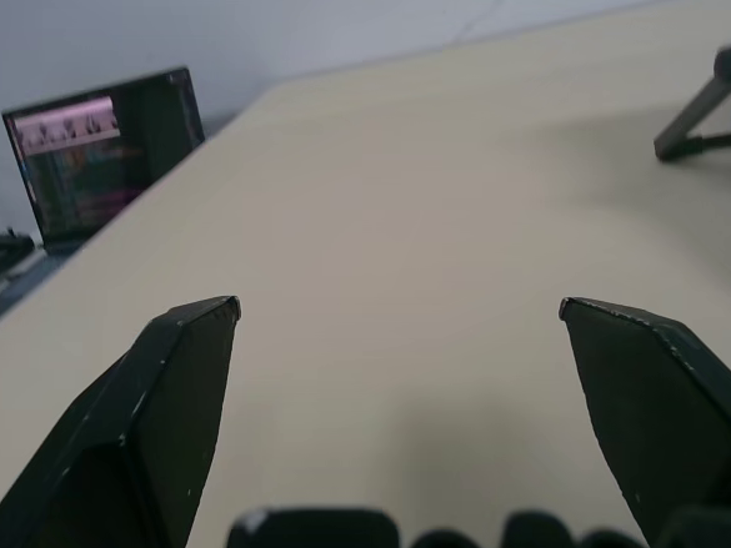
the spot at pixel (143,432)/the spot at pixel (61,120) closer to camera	the spot at pixel (143,432)
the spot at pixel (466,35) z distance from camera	68.5 cm
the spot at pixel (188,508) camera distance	7.4 cm
